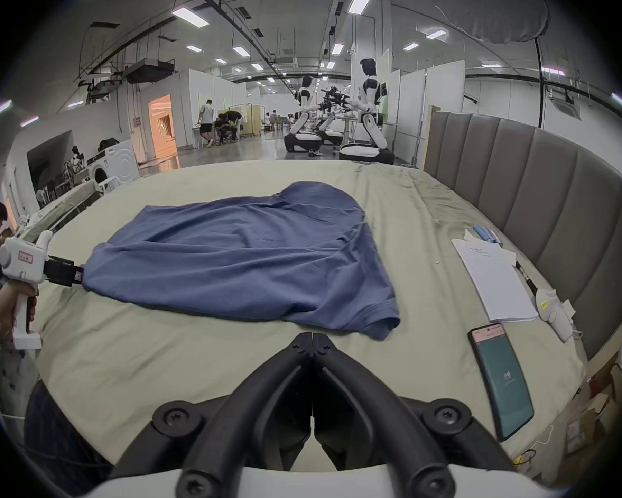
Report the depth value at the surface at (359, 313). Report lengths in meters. 0.211
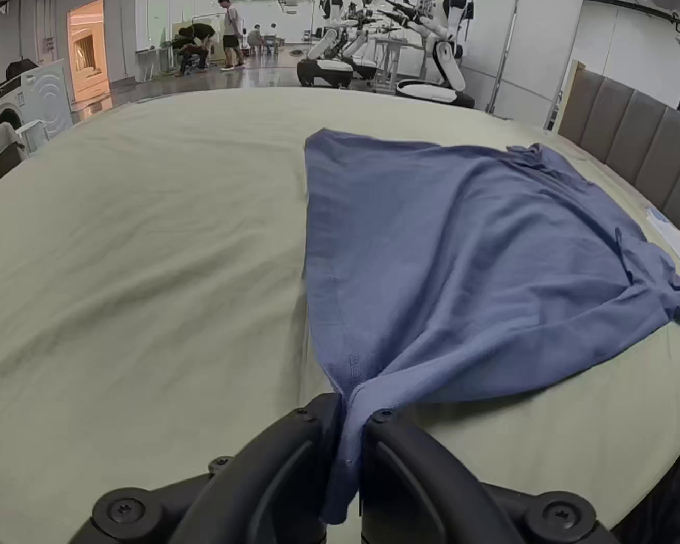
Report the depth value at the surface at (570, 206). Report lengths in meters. 0.372
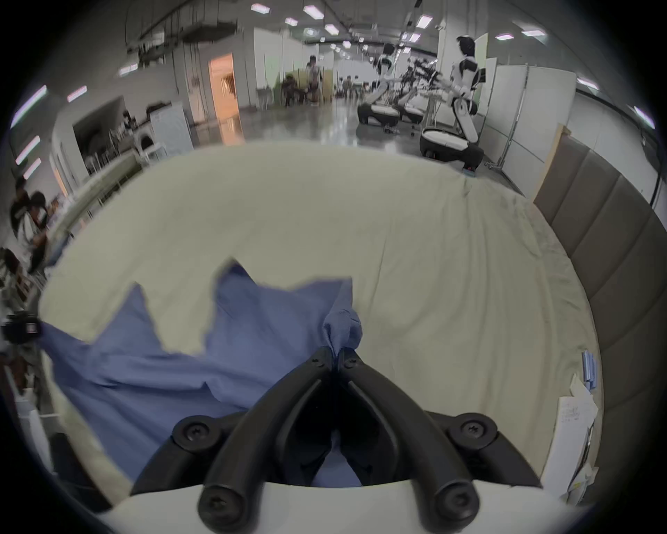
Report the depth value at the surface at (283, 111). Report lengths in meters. 4.186
